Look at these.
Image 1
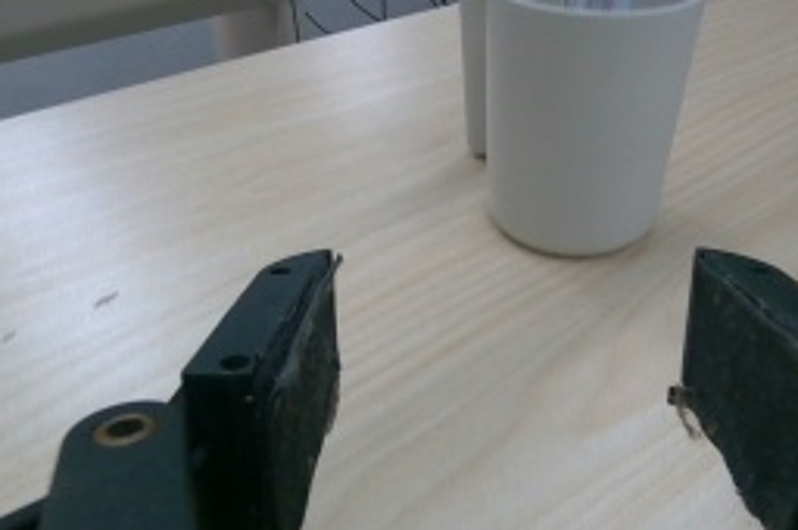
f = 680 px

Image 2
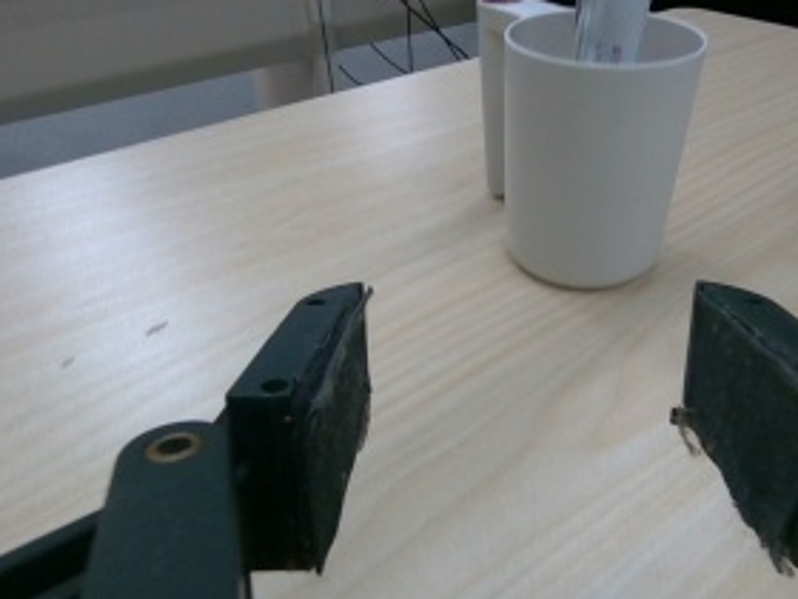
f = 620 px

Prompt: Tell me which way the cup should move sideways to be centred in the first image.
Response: left

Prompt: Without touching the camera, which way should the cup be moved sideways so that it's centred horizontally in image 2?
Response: left

